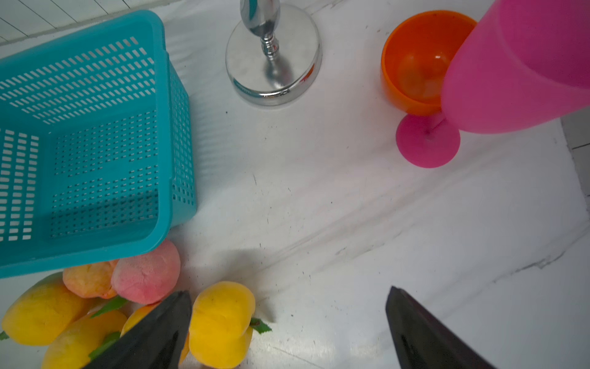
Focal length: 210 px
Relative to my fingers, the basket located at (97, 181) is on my left.
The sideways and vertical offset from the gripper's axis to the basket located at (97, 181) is 32cm left and 6cm down.
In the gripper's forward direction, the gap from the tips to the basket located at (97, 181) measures 24cm.
